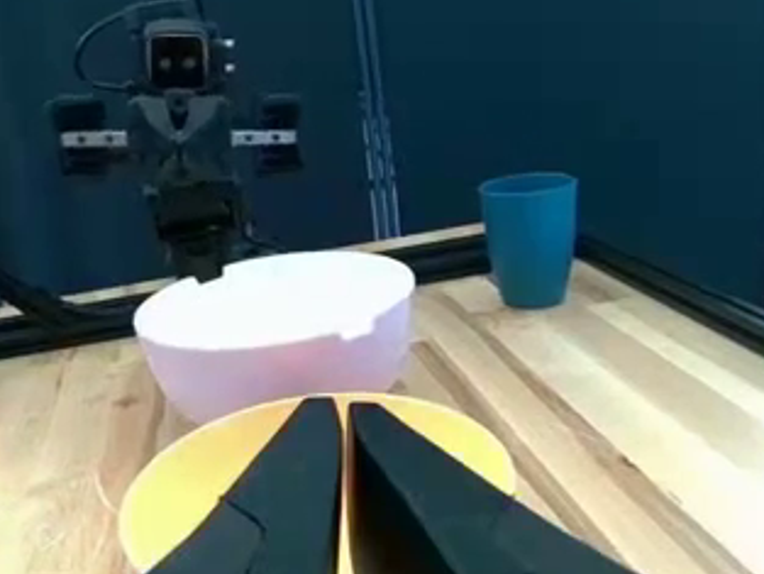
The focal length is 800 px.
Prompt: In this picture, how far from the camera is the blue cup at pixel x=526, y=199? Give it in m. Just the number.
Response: 0.630

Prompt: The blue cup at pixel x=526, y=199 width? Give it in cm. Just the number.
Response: 7.0

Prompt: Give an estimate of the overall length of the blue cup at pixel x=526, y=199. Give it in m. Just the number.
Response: 0.114

